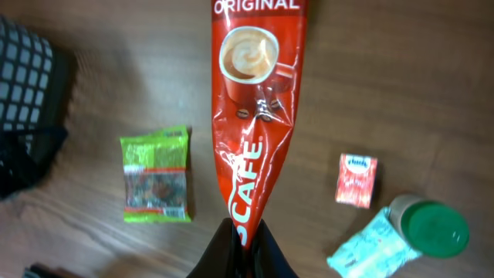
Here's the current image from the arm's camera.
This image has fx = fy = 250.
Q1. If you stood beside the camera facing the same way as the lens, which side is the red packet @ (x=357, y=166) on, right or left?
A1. Right

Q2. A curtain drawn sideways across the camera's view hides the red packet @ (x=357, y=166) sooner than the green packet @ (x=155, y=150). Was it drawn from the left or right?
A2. Right

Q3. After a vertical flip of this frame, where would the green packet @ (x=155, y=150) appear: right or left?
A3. Left

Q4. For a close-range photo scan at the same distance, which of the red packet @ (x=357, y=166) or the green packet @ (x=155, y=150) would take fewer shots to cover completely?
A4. The red packet

